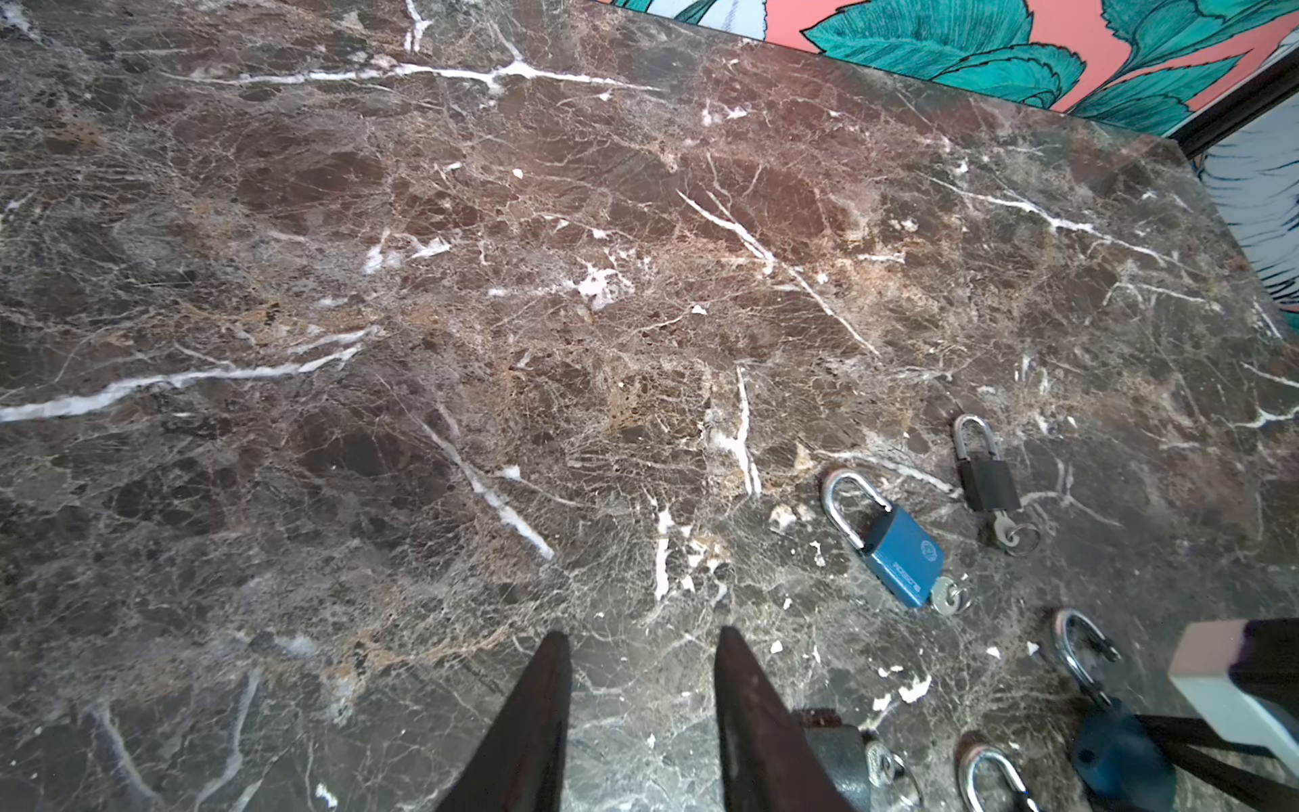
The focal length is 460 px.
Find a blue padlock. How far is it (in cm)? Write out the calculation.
Pixel: (900, 551)
Endpoints: (860, 553), (904, 511)
Size in pixels = √((904 − 860)² + (553 − 511)²) = 61 px
Actual size ≈ 3.3 cm
Distance from the camera = focal length × actual size / size in pixels = 460 × 3.3 / 61 = 24.9 cm
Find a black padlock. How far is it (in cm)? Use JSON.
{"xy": [985, 475], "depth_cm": 28.0}
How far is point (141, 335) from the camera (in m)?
0.200
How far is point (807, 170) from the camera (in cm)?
35.1
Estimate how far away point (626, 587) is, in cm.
21.5
